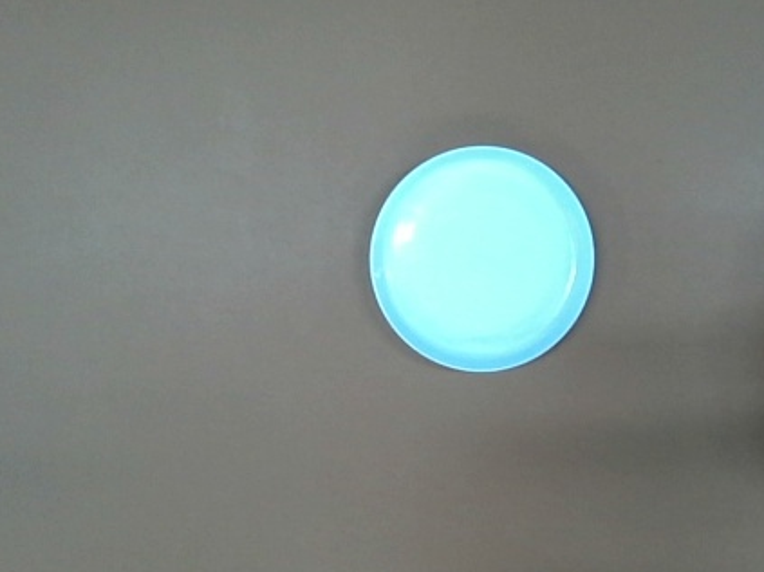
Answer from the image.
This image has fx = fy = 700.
<question>I'm wondering whether the light blue plate at (481, 239) is less wide than 12 centimetres.
A. Yes
B. No</question>
<answer>B</answer>
